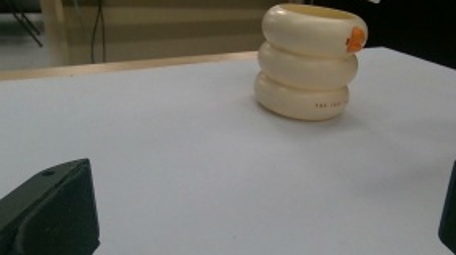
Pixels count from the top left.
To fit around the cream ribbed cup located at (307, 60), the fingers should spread 0.097 m.
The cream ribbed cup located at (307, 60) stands 0.099 m high.
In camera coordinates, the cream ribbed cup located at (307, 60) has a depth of 0.323 m.
